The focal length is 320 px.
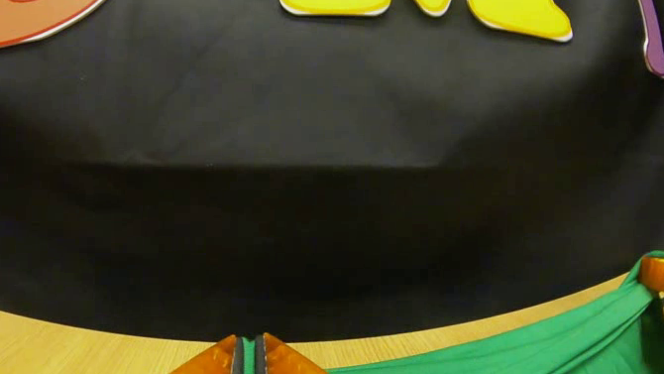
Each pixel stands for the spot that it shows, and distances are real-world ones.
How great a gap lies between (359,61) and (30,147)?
0.326 meters

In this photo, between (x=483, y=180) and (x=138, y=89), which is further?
(x=483, y=180)

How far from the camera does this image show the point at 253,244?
27.0cm

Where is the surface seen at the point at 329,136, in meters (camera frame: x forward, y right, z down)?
(0.259, -0.001, -0.047)

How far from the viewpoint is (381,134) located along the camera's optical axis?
269 mm

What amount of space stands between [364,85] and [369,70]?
17 mm

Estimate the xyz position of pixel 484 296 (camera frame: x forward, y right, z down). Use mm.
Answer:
(337, 194, 145)

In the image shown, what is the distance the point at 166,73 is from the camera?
0.224 meters

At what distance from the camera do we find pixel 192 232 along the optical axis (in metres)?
0.256

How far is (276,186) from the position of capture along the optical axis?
0.264m

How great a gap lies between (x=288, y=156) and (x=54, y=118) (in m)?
0.226

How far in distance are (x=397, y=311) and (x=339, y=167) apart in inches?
7.27

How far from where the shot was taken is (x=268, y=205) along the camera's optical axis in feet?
0.878

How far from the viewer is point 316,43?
0.826 ft

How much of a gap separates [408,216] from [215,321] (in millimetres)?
218

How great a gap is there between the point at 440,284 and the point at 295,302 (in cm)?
15.7

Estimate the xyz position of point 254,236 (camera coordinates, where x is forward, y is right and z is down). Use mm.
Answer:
(269, -67, 50)

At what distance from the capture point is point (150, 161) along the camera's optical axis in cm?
23.2

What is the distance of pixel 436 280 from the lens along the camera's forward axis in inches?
12.47
